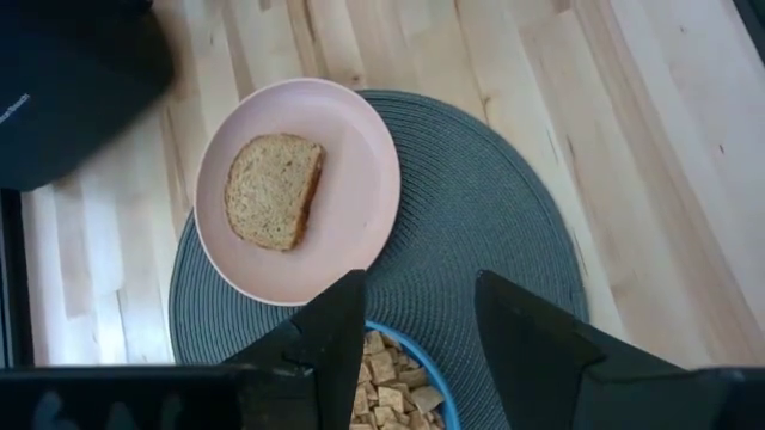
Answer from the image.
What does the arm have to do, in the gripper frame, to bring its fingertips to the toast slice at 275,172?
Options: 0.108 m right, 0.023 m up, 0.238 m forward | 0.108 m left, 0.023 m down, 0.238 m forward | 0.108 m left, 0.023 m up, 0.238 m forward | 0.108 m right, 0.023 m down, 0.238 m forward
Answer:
0.108 m left, 0.023 m down, 0.238 m forward
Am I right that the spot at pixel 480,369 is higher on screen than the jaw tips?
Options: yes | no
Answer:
no
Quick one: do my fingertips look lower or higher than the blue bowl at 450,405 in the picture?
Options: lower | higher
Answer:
higher
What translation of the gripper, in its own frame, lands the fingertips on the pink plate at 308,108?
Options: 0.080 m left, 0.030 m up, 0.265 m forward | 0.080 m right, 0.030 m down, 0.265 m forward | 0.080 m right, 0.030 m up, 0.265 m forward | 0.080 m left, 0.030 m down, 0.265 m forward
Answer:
0.080 m left, 0.030 m up, 0.265 m forward
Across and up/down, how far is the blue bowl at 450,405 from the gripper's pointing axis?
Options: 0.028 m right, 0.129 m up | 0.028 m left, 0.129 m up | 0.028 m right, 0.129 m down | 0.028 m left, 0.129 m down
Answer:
0.028 m right, 0.129 m down
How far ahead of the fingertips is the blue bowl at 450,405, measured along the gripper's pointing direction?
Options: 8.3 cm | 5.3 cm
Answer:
8.3 cm
